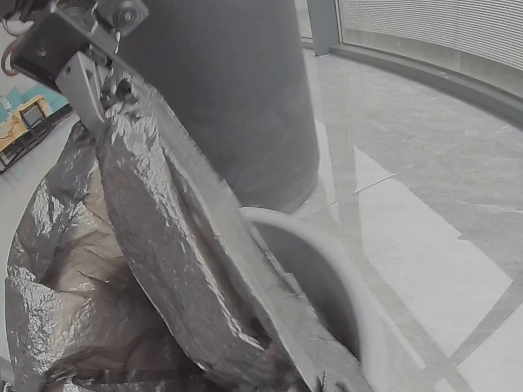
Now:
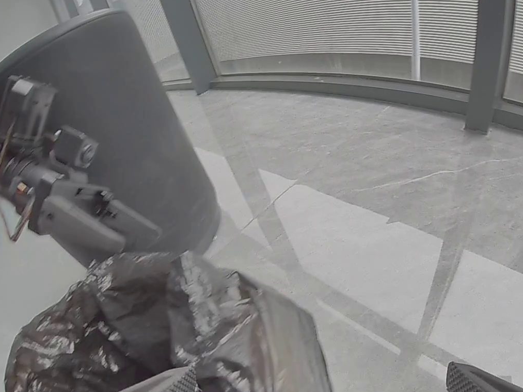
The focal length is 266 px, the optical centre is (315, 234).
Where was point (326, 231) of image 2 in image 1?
[417, 232]
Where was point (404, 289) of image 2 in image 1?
[475, 317]
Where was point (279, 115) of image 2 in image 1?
[395, 99]
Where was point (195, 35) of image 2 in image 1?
out of view
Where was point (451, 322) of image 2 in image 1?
[507, 366]
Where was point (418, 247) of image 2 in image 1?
[501, 280]
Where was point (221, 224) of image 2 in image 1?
[315, 191]
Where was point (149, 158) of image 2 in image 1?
[271, 107]
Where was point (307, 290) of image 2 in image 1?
[382, 283]
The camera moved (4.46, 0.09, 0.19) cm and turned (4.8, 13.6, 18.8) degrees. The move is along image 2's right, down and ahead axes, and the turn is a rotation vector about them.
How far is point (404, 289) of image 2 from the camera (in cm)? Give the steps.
Same point in image 1: (475, 317)
Lens distortion: too large to triangulate
Depth by eye ≈ 36.3 cm
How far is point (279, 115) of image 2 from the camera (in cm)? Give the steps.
Same point in image 1: (395, 99)
Lens distortion: too large to triangulate
Depth by eye ≈ 84.5 cm
